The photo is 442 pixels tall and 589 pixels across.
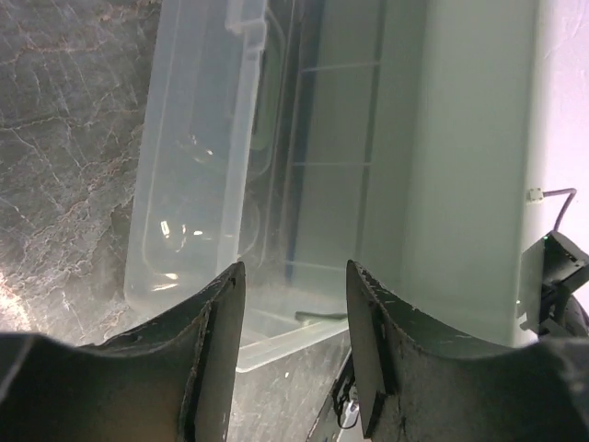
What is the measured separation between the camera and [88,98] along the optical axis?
0.21 m

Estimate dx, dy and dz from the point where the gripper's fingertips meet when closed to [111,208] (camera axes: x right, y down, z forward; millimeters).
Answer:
(-119, -28, 82)

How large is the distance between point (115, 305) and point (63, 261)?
4.7cm

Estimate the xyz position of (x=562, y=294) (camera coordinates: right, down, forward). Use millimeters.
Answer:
(350, 96, 475)

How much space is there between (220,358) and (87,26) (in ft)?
0.70

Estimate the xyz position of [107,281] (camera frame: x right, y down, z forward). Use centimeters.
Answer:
(-12.5, 3.8, 23.2)

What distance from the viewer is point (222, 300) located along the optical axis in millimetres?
102

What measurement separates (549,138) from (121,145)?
28.09 inches

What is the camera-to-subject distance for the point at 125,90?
233 mm

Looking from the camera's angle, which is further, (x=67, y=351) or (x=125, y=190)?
(x=125, y=190)

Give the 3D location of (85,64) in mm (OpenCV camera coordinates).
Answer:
(-126, -92, 209)

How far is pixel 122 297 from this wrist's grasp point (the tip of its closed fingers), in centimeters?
15.4

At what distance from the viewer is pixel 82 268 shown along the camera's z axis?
0.712 feet

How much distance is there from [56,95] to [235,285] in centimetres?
16.3

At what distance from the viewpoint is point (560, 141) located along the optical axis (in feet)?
2.12

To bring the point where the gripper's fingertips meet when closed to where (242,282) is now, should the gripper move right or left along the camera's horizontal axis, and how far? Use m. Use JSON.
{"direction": "left", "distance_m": 0.019}

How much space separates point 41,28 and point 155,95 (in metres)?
0.07

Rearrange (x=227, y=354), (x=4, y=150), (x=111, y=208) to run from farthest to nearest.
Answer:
(x=111, y=208), (x=4, y=150), (x=227, y=354)

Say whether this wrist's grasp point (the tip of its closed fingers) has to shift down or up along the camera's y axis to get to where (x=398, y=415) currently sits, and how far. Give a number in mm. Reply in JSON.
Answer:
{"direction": "down", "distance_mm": 19}

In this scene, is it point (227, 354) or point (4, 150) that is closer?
point (227, 354)

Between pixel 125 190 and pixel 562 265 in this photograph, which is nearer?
pixel 125 190

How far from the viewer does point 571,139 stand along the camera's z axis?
640 millimetres

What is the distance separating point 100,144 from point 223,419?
18.7 centimetres

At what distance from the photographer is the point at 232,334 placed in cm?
11.5

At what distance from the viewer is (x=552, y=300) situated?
0.48 meters

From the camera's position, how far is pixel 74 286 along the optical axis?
0.21 metres

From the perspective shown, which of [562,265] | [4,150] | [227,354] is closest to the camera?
[227,354]
